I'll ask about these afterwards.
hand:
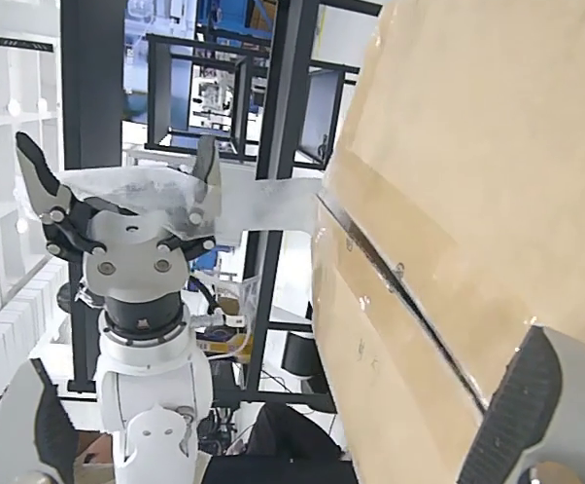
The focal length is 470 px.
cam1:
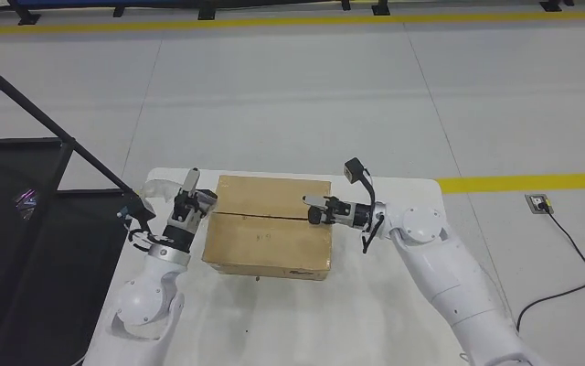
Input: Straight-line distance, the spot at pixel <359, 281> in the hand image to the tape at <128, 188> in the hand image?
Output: Straight line: 7.7 in.
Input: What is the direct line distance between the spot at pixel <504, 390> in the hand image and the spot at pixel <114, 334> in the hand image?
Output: About 13.5 in apart.
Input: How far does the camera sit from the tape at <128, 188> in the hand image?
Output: Estimated at 13.9 in.
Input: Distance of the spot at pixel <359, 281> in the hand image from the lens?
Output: Maybe 9.9 in.
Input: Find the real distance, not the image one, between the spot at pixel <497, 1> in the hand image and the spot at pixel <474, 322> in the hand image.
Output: Roughly 4.6 in in a straight line.
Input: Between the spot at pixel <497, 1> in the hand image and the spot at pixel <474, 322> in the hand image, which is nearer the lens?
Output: The spot at pixel <474, 322> in the hand image is in front.
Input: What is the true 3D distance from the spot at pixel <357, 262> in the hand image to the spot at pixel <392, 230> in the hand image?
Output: Somewhere around 1.7 in.
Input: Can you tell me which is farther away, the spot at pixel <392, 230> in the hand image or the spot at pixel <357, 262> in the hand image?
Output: The spot at pixel <357, 262> in the hand image is deeper.
